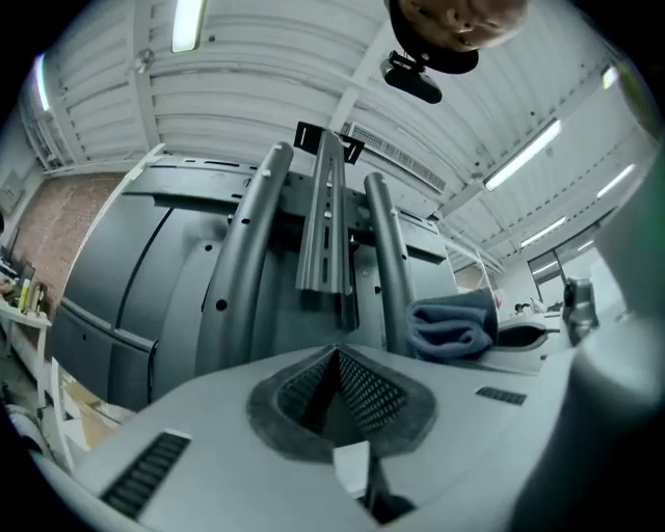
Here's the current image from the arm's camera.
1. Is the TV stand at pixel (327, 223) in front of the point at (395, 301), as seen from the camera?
No.
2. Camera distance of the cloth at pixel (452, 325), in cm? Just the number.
9.2
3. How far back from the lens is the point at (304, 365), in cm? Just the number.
7.7
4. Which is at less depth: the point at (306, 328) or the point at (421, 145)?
point at (306, 328)
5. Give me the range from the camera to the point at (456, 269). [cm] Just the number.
156.9
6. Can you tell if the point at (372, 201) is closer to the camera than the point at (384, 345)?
No.
